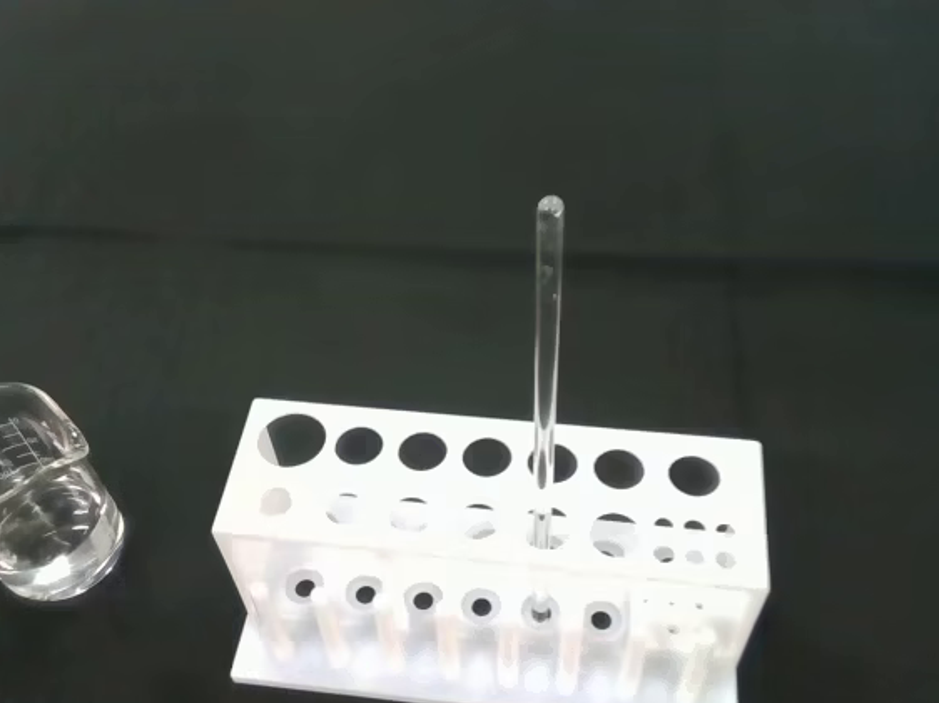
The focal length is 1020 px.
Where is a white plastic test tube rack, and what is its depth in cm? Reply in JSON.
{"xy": [488, 566], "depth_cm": 42.3}
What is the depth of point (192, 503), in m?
0.541
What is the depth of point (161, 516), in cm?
53.7
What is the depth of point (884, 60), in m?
0.742
